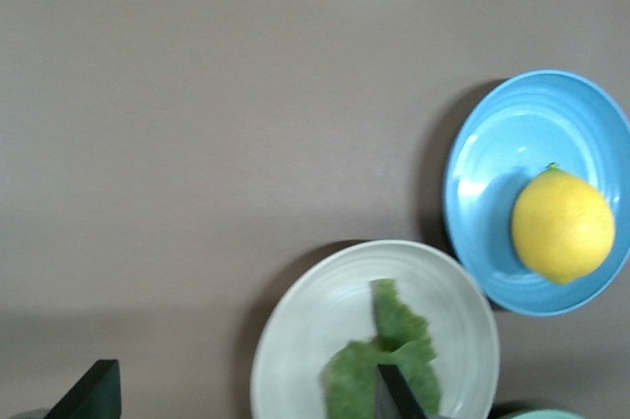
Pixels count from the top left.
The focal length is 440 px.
### Taking the blue plate located at (485,171) as the fixed target, in which direction, right or left, must the beige plate located at (306,350) travel within the frame?
right

### OK, so which way does the dark green lettuce need to be slid to line up with the gripper, left or right in this view?
left

### Would the gripper's fingertips need to travel 57cm or less in a straight line to reach the yellow lemon?
yes

### Assuming the yellow lemon stays put, should the dark green lettuce be carried down or up in the picture to reach it?
up

### Should the dark green lettuce go down or up in the frame in order to reach the blue plate located at (485,171)?
up

### In the picture, does the path from the beige plate located at (306,350) to the yellow lemon go down or up?
up

